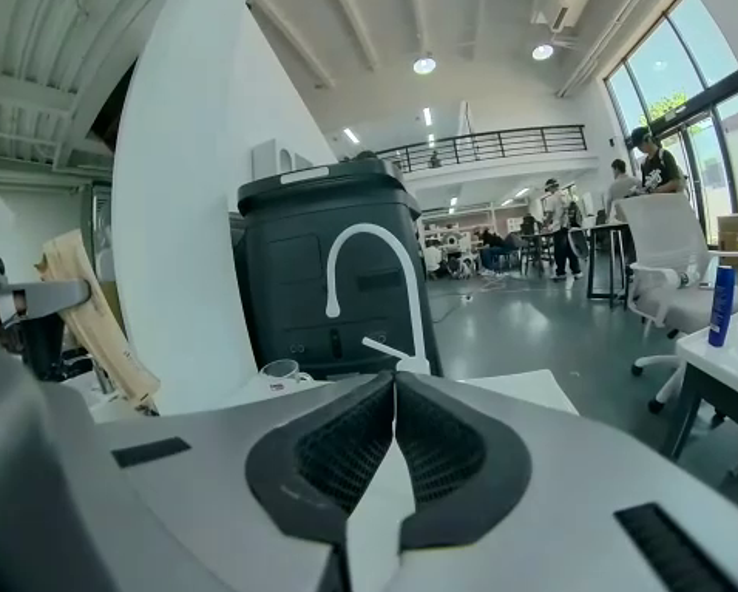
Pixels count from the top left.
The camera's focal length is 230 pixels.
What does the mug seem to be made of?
Clear glass
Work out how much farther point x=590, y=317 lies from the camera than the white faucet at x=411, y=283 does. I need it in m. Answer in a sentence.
The offset in depth of point x=590, y=317 relative to the white faucet at x=411, y=283 is 1.16 meters.
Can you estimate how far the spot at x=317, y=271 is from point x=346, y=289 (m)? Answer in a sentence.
Point x=346, y=289 and the spot at x=317, y=271 are 0.09 meters apart.
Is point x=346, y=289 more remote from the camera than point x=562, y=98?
Nope.
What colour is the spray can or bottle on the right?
It is blue.
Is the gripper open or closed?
The gripper looks closed, with its fingertips meeting.
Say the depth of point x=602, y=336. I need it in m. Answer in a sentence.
Relative to the camera, point x=602, y=336 sits at a depth of 1.20 meters.
